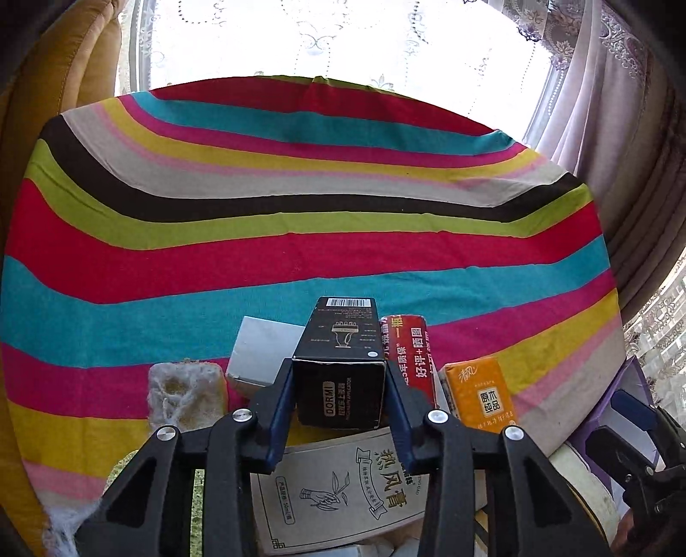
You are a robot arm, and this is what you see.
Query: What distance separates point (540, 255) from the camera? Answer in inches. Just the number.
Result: 14.3
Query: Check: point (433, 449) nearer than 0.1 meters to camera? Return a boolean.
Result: True
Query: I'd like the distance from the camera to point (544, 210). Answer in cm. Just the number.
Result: 38.1
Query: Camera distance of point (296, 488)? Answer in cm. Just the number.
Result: 8.8
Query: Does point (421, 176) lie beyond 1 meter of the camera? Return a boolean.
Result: False
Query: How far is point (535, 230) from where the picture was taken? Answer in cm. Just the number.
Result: 39.1
